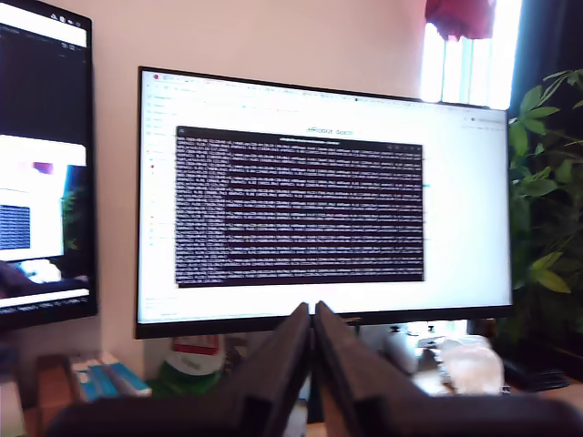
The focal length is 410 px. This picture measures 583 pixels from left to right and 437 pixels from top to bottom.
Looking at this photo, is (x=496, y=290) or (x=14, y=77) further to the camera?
(x=496, y=290)

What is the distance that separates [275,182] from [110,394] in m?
0.32

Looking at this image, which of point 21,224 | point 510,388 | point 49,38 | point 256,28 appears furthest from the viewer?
point 256,28

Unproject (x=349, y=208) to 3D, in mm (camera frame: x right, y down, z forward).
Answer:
(66, -27, 582)

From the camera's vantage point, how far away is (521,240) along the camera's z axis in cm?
76.5

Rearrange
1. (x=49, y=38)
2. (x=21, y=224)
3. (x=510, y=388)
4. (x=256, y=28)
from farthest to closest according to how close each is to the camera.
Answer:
(x=256, y=28) > (x=510, y=388) > (x=49, y=38) > (x=21, y=224)

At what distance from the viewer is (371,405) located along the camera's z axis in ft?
0.21

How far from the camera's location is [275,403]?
77mm

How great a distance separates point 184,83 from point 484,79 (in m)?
0.70

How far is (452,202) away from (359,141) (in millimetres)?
172

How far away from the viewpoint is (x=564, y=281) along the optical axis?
66.0 cm

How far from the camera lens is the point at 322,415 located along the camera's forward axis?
533 mm

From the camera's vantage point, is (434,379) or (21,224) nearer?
(21,224)

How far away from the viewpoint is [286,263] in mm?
552

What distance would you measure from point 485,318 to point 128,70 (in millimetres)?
663

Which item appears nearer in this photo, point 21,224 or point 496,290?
point 21,224

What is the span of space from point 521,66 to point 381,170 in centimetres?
66.1

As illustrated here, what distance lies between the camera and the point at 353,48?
767 millimetres

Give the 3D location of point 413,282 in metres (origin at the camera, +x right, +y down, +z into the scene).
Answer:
(0.161, 0.082, 0.600)

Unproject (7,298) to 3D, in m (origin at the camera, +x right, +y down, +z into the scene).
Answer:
(-0.336, 0.081, 0.471)

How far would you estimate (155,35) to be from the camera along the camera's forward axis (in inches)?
25.34

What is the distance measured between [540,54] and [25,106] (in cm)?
108.4

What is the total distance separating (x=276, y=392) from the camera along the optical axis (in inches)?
3.13
